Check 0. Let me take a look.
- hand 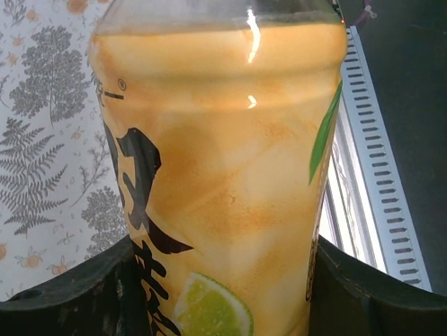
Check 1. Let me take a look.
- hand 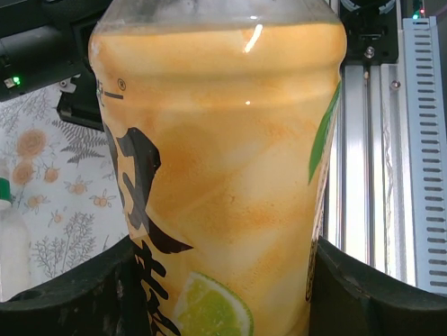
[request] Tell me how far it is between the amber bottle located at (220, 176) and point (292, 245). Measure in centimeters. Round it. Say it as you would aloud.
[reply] three centimetres
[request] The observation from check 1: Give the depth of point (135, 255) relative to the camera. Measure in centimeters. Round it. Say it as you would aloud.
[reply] ten centimetres
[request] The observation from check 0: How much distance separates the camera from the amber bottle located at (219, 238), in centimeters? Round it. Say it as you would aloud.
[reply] eight centimetres
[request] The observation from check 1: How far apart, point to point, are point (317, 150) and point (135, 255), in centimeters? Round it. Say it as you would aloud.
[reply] six centimetres
